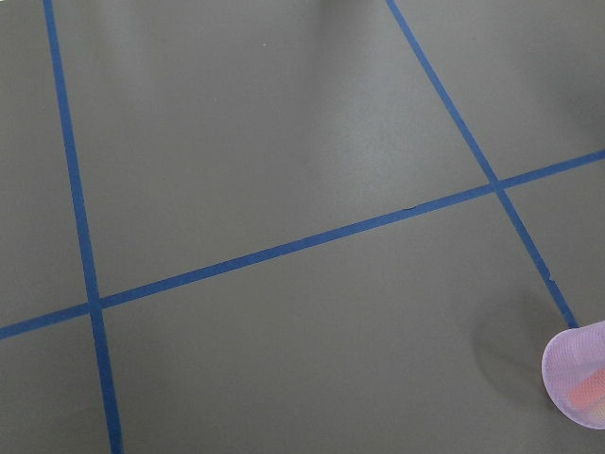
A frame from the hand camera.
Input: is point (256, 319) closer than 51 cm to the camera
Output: yes
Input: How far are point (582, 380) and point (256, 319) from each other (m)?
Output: Somewhere around 0.271 m.
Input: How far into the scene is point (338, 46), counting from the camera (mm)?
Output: Close to 512 mm.
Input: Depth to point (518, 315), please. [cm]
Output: It's 40.0 cm away.
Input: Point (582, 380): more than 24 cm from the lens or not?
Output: yes
